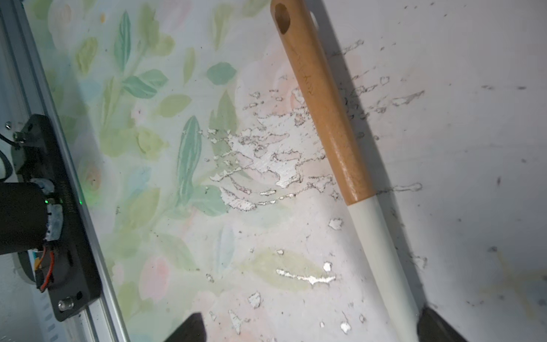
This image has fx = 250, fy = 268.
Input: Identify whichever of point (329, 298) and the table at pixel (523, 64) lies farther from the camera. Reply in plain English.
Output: My answer is point (329, 298).
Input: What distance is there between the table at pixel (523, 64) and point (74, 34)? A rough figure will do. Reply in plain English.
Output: Close to 15 in.
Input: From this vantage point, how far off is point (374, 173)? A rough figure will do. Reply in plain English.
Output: 5 in or so.
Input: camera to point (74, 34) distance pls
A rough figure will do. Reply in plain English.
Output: The depth is 12 in.
